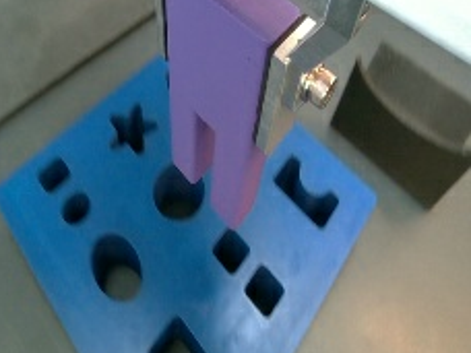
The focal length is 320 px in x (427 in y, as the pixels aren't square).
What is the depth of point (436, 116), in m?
0.367
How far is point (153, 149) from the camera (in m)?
0.287
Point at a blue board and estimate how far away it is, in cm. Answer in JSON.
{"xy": [106, 199], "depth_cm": 26.3}
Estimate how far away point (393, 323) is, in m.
0.276
